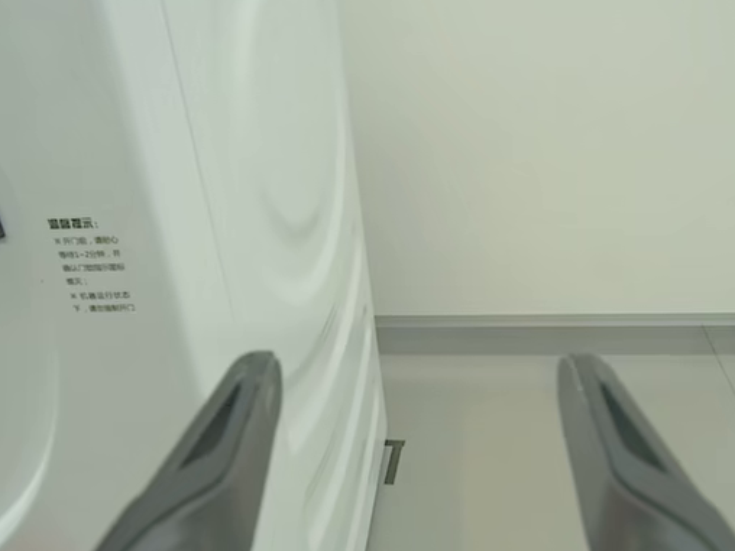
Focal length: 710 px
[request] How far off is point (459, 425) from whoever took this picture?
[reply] 37.4 inches
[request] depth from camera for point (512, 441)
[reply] 35.7 inches
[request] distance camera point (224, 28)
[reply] 15.6 inches
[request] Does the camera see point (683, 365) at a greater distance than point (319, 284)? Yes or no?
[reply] Yes
